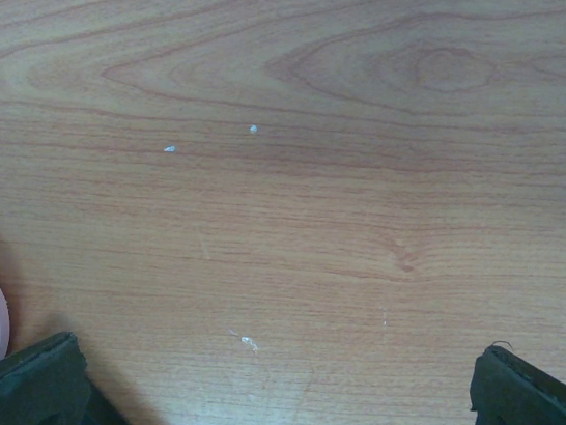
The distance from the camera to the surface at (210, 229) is 0.16 meters.
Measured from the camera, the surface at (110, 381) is 0.17 meters away.
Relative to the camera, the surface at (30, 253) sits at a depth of 0.17 meters.
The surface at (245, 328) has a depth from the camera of 0.16 meters.
